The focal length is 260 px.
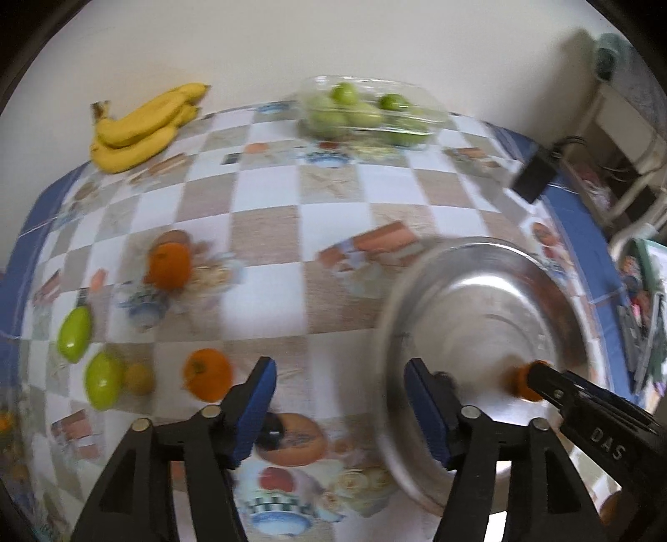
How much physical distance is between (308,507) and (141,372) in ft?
0.509

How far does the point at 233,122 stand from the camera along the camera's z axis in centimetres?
29.6

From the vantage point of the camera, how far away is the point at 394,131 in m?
0.251

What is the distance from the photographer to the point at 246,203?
0.226 metres

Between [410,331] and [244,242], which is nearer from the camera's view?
[410,331]

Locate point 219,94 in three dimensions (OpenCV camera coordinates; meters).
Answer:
(-0.193, -0.322, 0.288)

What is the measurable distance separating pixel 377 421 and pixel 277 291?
0.392ft

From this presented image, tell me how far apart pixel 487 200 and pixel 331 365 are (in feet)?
0.862

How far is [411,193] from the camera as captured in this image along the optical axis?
0.248 m

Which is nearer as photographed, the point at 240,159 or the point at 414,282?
the point at 414,282

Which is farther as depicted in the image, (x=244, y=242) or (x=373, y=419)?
(x=244, y=242)

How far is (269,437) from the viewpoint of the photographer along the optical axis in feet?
0.445

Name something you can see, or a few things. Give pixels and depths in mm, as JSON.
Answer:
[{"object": "loose orange", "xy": [208, 373], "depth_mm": 138}, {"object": "small yellow fruit", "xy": [137, 377], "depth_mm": 140}]

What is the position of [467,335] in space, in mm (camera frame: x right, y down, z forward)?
(106, 34, 189)

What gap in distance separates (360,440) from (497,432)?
114 mm

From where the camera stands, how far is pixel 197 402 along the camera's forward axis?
155 millimetres

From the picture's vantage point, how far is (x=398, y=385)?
0.542 ft

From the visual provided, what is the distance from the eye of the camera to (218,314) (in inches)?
7.25
